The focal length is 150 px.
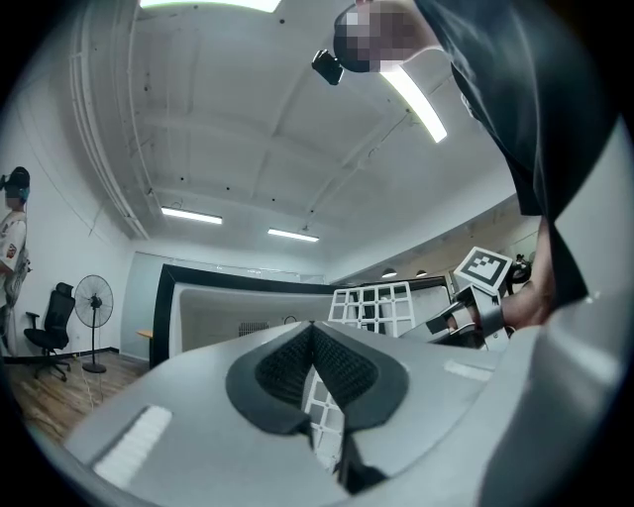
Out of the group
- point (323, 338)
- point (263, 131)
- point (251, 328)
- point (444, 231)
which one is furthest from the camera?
point (444, 231)

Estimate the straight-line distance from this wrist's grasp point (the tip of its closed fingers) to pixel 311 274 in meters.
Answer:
5.238

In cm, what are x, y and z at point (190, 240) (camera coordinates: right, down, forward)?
(-342.7, -30.7, 336.2)

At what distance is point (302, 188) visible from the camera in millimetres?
3381

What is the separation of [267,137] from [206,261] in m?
3.414

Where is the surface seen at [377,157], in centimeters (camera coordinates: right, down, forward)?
(117.4, -179.5, 247.4)

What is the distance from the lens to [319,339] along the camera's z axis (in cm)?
9.7

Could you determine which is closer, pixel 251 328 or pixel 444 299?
pixel 251 328

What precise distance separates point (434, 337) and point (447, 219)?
3.411 metres

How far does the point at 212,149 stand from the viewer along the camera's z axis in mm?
2126

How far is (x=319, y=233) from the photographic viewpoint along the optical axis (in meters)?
4.830

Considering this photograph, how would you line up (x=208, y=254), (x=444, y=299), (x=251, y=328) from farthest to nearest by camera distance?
(x=208, y=254), (x=444, y=299), (x=251, y=328)

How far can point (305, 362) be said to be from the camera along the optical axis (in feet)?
0.316

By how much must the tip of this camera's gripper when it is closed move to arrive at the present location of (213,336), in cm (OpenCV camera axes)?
(-26.9, 16.2, 19.5)

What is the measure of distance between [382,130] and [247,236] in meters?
4.373

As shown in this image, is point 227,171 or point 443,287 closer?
point 443,287

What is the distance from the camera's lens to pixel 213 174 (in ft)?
8.634

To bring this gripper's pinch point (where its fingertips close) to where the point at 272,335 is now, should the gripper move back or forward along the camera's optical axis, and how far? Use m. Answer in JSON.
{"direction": "back", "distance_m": 0.027}

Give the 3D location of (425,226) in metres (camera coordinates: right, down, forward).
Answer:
(2.322, -0.537, 2.757)

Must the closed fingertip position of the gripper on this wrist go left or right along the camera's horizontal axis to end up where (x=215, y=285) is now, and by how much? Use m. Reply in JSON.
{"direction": "left", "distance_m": 0.151}

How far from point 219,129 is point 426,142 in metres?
3.503

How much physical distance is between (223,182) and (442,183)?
467.6 centimetres

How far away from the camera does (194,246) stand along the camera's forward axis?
133.95 inches

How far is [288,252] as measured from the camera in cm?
507.5

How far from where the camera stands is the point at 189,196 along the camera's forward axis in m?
2.832

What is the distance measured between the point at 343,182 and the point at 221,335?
10.945 ft

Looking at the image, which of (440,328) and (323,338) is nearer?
(323,338)
